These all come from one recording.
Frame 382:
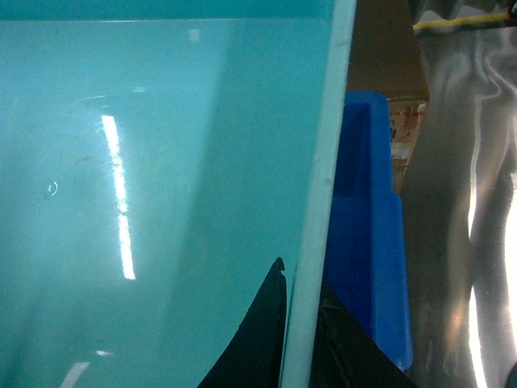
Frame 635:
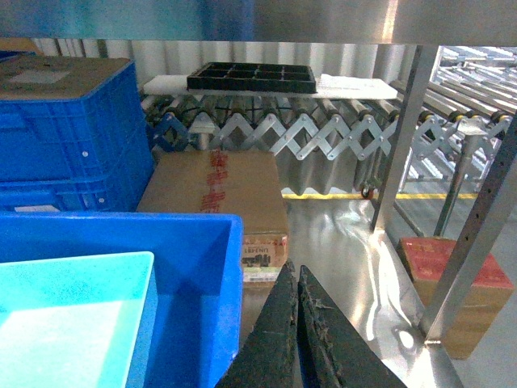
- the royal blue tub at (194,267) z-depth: 55.7 cm
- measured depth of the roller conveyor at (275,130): 116.0 cm
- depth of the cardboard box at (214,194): 90.1 cm
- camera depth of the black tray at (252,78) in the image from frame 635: 121.5 cm
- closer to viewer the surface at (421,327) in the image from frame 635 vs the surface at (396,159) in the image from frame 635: the surface at (421,327) in the image from frame 635
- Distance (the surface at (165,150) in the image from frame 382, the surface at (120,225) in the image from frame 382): 4.6 cm
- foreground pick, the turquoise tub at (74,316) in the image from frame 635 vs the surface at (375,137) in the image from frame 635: the turquoise tub at (74,316) in the image from frame 635
